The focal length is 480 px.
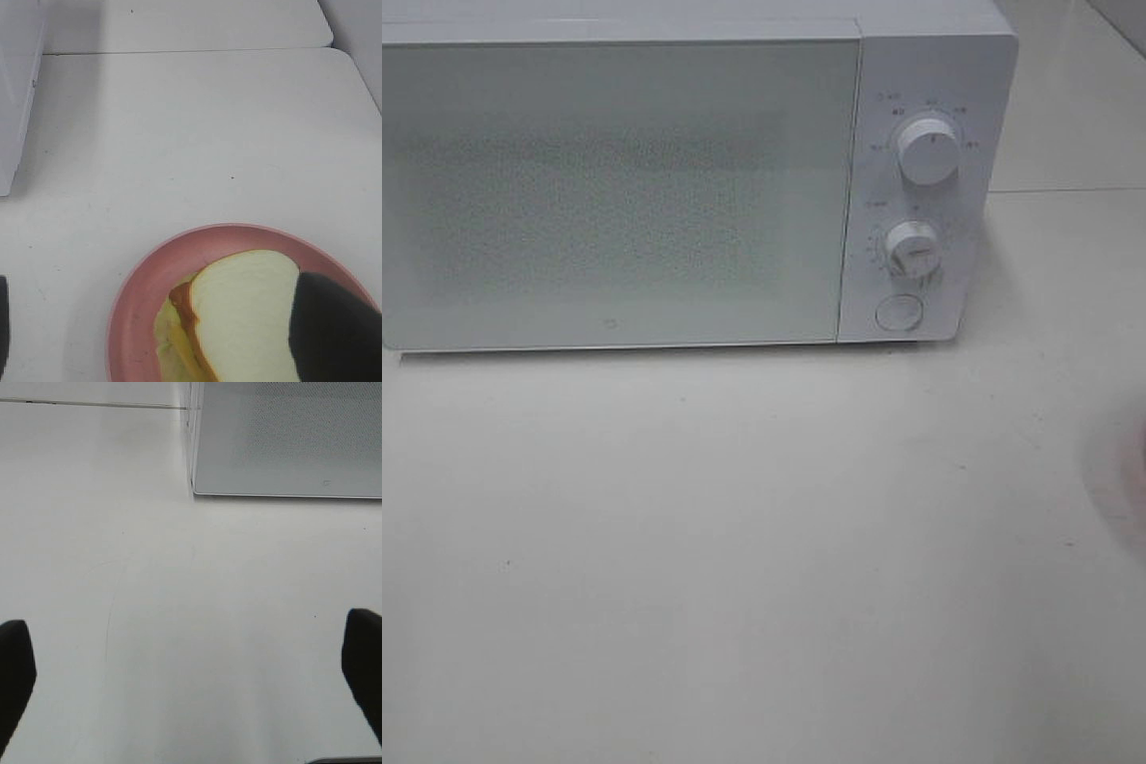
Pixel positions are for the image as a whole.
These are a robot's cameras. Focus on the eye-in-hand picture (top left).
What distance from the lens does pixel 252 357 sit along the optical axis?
32.7 centimetres

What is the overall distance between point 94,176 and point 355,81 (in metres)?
0.340

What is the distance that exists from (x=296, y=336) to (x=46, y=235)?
35.4 cm

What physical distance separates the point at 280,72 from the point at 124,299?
1.200 ft

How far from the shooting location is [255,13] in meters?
0.694

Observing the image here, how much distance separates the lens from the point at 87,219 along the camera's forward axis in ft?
1.480

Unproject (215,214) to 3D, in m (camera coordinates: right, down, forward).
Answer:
(0.023, 0.023, 0.464)

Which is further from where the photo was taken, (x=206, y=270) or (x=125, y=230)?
(x=125, y=230)

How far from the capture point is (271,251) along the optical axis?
381 mm

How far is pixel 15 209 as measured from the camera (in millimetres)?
454

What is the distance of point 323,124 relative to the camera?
554 millimetres

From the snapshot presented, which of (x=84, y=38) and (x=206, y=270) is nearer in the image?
(x=206, y=270)

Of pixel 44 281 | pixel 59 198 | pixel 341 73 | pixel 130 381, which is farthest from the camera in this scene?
pixel 341 73

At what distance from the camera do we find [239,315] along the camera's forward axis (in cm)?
34.4

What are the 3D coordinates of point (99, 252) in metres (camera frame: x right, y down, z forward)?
(-0.082, 0.056, 0.429)

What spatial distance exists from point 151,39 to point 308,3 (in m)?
0.243

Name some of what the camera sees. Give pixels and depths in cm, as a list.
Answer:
- sandwich (242, 337): 33.4 cm
- counter (179, 135): 53.0 cm
- pink plate (136, 304): 38.6 cm

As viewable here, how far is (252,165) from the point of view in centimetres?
50.8
